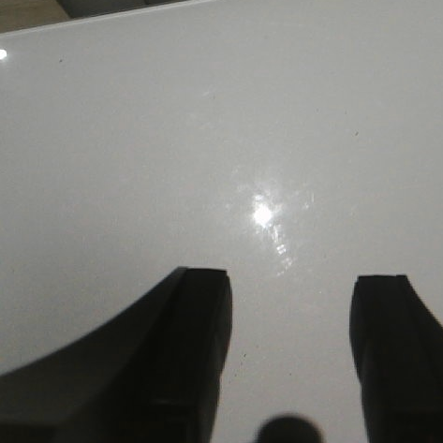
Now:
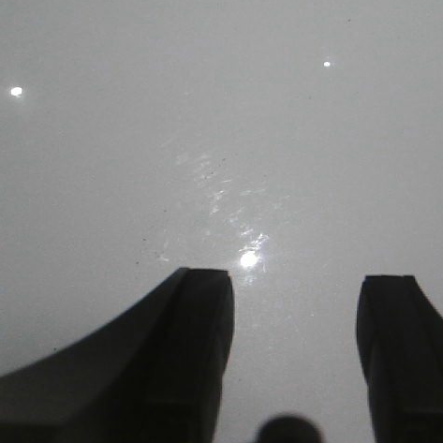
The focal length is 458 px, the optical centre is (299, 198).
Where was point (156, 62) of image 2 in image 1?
[153, 217]
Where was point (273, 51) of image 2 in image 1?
[275, 189]
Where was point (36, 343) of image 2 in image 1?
out of view
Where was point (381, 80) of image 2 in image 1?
[396, 222]
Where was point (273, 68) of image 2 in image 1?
[279, 215]
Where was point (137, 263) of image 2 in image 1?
out of view
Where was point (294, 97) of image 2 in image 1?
[305, 258]
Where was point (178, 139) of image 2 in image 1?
hidden
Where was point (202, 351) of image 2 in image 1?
on the gripper
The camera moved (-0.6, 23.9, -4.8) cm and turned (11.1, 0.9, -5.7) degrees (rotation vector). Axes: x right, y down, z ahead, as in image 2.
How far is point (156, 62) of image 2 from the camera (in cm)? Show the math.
Same point in image 1: (153, 217)
Lens distortion: small
Without the rotation = (153, 217) rotated by (-11.1, -0.9, 5.7) degrees = (136, 292)
Disparity in y = 292 − 62 = 230 px
Pixels from centre = 292 − 198 = 94 px
Depth = (focal length × move down − pixels from centre × move ahead) / disparity = (458 × 23.9 − 94 × (-4.8)) / 230 = (10946.2 − (-451.2)) / 230 = 11397.4 / 230 = 49.6 cm
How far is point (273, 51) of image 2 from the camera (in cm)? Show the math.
Same point in image 1: (275, 189)
Lens distortion: small
Without the rotation = (275, 189) rotated by (-11.1, -0.9, 5.7) degrees = (264, 276)
Disparity in y = 276 − 51 = 225 px
Pixels from centre = 276 − 198 = 78 px
Depth = (focal length × move down − pixels from centre × move ahead) / disparity = (458 × 23.9 − 78 × (-4.8)) / 225 = (10946.2 − (-374.4)) / 225 = 11320.6 / 225 = 50.3 cm
